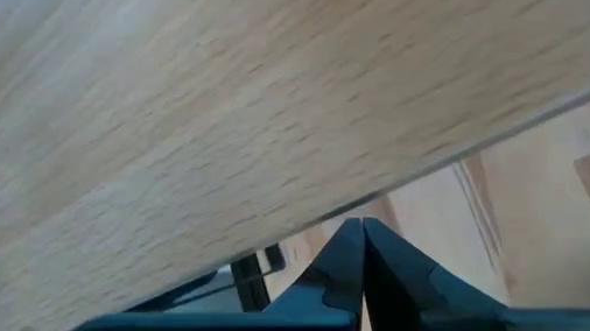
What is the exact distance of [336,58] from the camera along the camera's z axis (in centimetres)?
6.8

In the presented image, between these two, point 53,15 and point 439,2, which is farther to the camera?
point 53,15

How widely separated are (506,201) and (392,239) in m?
0.126

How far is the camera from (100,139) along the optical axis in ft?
0.321

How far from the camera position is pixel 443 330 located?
0.156ft

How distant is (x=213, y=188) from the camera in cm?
8.0

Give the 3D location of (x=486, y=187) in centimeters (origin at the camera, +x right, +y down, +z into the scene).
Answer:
(9.9, 1.1, 18.6)

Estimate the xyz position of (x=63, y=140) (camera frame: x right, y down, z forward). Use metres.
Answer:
(-0.061, -0.007, 0.105)

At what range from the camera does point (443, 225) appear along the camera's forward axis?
7.69 inches

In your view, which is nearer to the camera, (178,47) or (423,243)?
(178,47)

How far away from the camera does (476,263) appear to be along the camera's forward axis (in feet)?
0.608

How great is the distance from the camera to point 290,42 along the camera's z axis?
0.073 metres

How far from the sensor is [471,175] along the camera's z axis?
0.190 metres

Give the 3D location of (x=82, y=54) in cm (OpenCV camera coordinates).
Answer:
(-5.5, -2.9, 10.3)

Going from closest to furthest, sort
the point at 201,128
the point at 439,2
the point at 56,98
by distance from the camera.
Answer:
the point at 439,2 < the point at 201,128 < the point at 56,98

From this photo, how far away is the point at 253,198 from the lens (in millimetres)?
75

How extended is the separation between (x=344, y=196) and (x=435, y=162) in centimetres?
1.7

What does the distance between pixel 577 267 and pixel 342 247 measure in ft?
0.486

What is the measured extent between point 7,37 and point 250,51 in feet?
0.287

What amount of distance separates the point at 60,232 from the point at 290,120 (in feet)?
0.243

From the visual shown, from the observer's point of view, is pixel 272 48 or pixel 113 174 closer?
pixel 272 48

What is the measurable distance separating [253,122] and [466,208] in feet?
0.503

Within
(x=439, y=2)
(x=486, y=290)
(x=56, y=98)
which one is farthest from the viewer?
(x=486, y=290)
